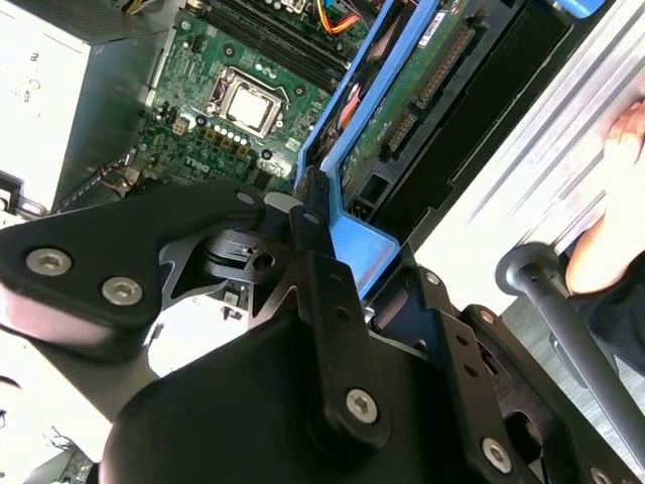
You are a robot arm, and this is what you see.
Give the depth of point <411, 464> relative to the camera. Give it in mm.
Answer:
about 67 mm
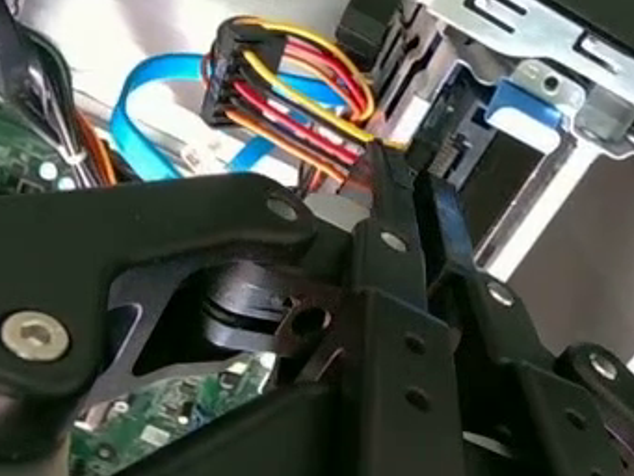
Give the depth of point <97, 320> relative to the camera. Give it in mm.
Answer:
about 79 mm
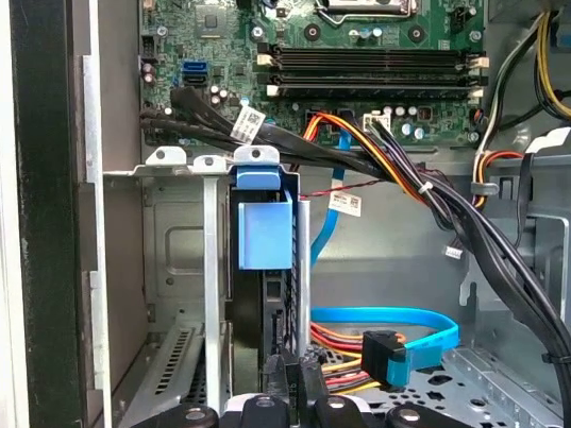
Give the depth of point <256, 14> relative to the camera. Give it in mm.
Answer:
about 291 mm
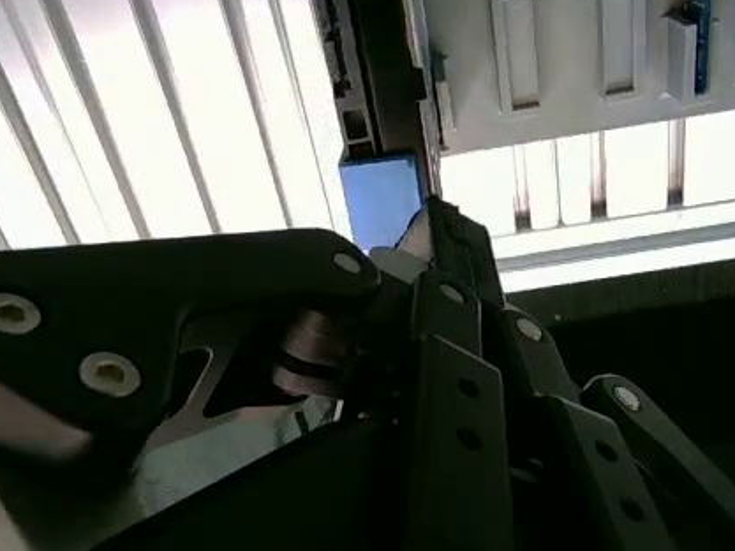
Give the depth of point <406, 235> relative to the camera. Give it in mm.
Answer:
about 164 mm
